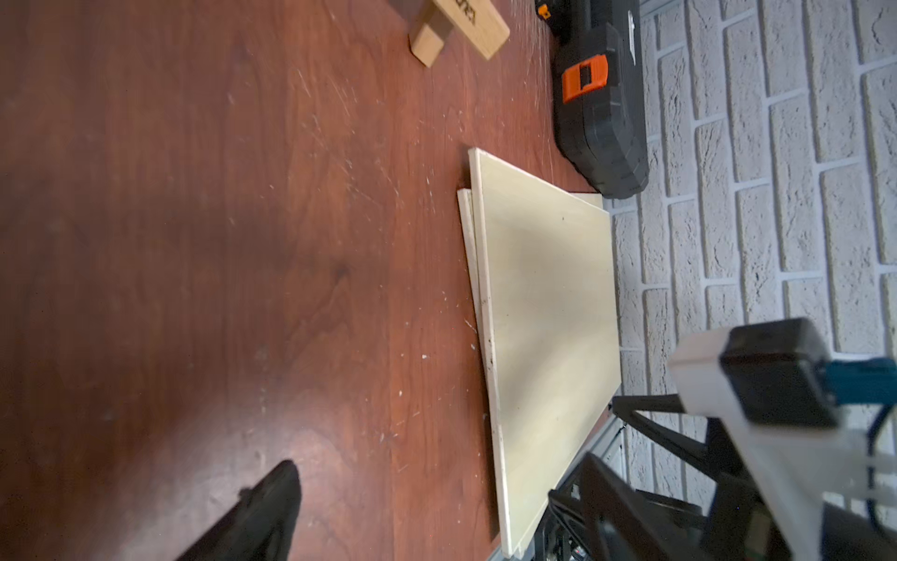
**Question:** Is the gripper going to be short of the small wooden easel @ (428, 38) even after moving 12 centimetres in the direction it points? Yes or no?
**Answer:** yes

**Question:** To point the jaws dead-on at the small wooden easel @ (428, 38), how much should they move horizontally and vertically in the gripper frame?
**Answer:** left 0.9 centimetres; up 13.3 centimetres

